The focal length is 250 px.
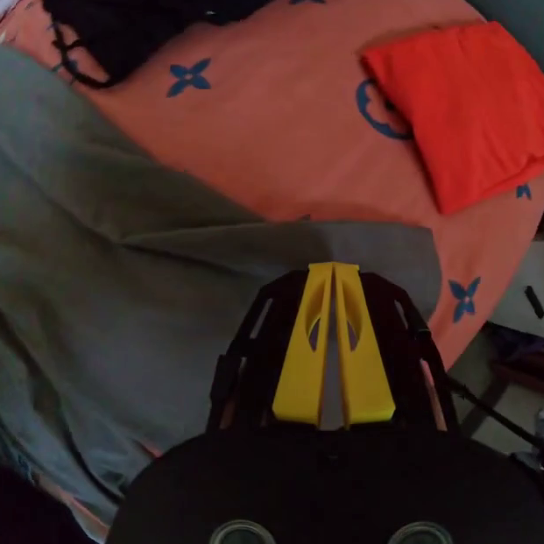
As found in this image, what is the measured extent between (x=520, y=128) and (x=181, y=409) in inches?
18.40

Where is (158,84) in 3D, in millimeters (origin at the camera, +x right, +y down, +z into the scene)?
(-121, -177, 191)

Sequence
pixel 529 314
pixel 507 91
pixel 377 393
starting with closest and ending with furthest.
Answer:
pixel 377 393 < pixel 507 91 < pixel 529 314

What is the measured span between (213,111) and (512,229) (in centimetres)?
35.6

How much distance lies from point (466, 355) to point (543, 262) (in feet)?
2.693

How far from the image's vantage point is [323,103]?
0.193 metres

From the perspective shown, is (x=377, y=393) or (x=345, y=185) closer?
(x=377, y=393)

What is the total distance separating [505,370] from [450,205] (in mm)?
1273

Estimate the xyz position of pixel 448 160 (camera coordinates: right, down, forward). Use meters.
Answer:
(0.158, -0.104, 0.173)

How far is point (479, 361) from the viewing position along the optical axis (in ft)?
2.965

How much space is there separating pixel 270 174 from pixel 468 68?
25.1cm

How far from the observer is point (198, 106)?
0.193 m

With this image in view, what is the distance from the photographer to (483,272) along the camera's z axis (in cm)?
20.4

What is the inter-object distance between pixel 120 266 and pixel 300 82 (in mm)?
228

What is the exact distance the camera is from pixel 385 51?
6.60 inches

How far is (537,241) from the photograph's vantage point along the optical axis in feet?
0.926

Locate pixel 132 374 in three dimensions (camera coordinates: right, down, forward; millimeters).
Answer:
(-129, 90, 199)

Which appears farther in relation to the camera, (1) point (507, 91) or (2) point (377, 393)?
(1) point (507, 91)

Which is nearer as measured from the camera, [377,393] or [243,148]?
[377,393]

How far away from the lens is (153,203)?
19.2 cm

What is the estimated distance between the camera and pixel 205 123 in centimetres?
19.4

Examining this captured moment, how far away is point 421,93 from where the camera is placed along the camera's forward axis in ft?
0.538

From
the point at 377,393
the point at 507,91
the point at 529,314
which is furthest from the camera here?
the point at 529,314
